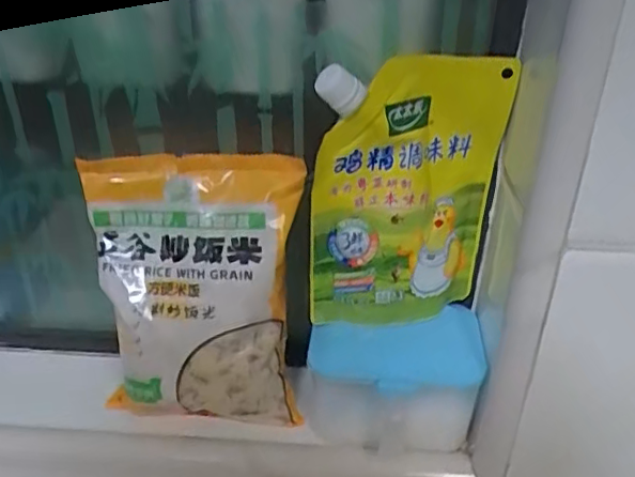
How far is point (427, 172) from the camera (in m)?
0.40
